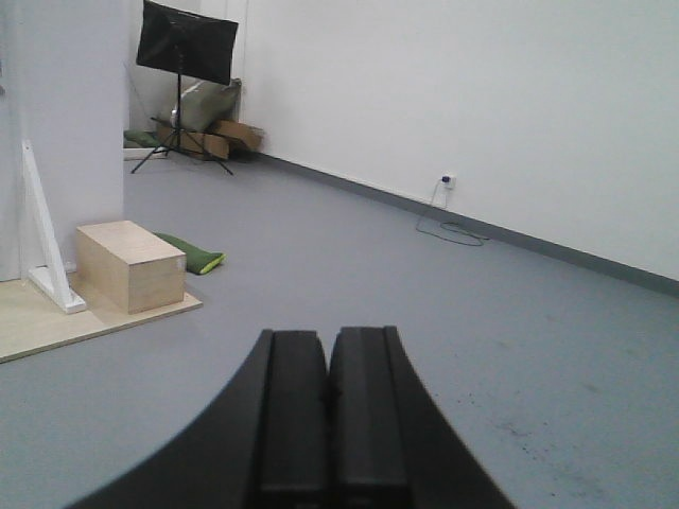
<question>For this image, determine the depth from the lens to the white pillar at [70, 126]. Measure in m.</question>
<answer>2.13</answer>
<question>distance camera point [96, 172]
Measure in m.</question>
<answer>2.26</answer>
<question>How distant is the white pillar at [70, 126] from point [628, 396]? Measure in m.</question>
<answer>2.35</answer>
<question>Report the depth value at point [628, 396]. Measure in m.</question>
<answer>1.86</answer>
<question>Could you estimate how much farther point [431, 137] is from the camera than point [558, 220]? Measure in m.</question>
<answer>0.54</answer>
